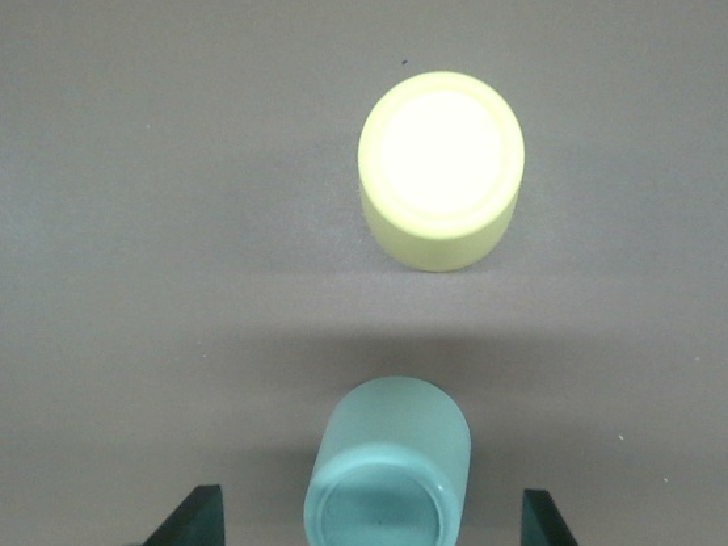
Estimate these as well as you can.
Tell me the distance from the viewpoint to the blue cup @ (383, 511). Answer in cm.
17.9
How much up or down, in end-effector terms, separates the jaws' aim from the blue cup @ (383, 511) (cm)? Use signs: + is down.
1.1
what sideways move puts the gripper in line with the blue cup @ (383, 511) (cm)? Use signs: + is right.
0.1
